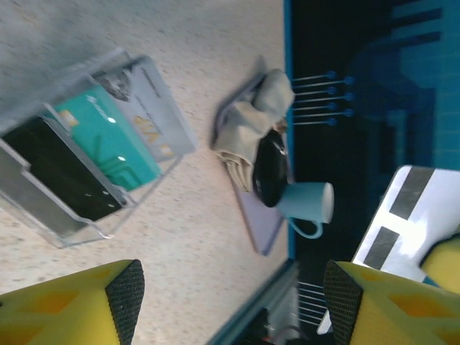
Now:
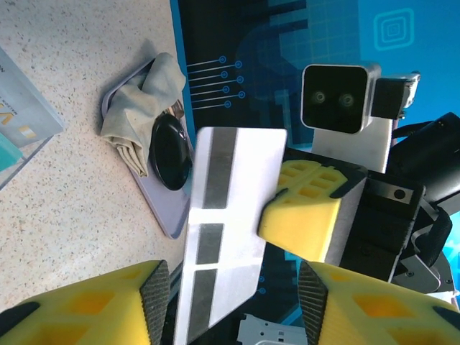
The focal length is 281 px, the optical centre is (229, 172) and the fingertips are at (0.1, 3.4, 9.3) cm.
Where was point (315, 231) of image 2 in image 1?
out of view
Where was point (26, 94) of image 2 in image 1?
[172, 118]
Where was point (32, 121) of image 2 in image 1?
[171, 140]
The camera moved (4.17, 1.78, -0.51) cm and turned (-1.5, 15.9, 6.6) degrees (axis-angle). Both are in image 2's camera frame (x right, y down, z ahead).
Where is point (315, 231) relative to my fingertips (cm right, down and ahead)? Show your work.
In image 1: out of view, so can't triangulate
Depth ≈ 12.7 cm
Right of the camera = (x − centre x) × depth ÷ focal length = (315 − 229) × 12.7 ÷ 281 = 3.9 cm
Down from the camera = (y − centre y) × depth ÷ focal length = (231 − 172) × 12.7 ÷ 281 = 2.7 cm
Offset = (right, down, depth) − fingertips = (3.9, 2.7, 12.7) − (0.1, 3.4, 9.3) = (3.8, -0.7, 3.4) cm
Between the fingers? no
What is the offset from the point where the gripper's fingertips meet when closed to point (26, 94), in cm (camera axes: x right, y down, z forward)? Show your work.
In image 1: (172, 118)
Lens distortion: too large to triangulate
Depth ≈ 20.9 cm
Right of the camera ≈ -15.4 cm
Down from the camera ≈ -5.9 cm
Offset = (right, down, depth) − fingertips = (-15.4, -5.9, 20.9) − (0.1, 3.4, 9.3) = (-15.5, -9.3, 11.6) cm
Between the fingers? no
